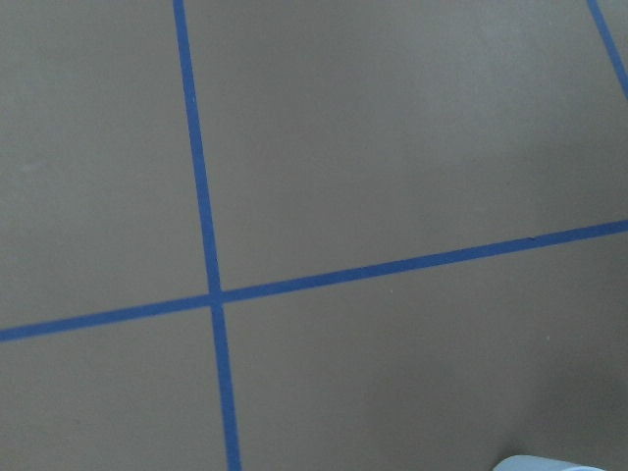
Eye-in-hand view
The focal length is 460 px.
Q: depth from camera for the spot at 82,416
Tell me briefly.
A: Approximately 33.4 cm.
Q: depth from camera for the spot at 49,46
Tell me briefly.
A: Approximately 40.5 cm.
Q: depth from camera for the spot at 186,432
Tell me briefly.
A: Approximately 33.4 cm.
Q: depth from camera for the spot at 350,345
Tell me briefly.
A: Approximately 35.4 cm.
